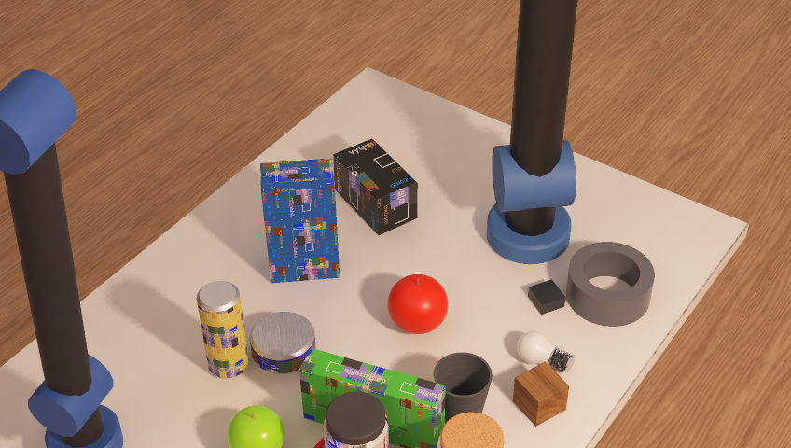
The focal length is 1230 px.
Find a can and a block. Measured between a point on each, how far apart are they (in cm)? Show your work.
Can: at (223, 329), depth ~ 152.9 cm
Block: at (547, 297), depth ~ 167.4 cm
Gap in the image plane ~ 42.0 cm
Depth gap = 167.4 - 152.9 = 14.5 cm
Straight-line distance = sqrt(gap in the image plane**2 + depth gap**2) = sqrt(42.0**2 + 14.5**2) = 44.4 cm
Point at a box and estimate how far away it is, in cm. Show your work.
Position in the image: (376, 186)
Opposite edges: (342, 150), (409, 221)
Span in pixels = sqrt((409 - 342)**2 + (221 - 150)**2) = 98 px
Actual span ~ 14.4 cm
Distance from the camera = focal length * actual span / span in pixels = 1230 * 14.4 / 98 = 180.7 cm
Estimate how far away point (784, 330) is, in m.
2.50
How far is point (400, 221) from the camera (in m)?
1.80
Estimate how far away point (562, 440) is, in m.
1.52
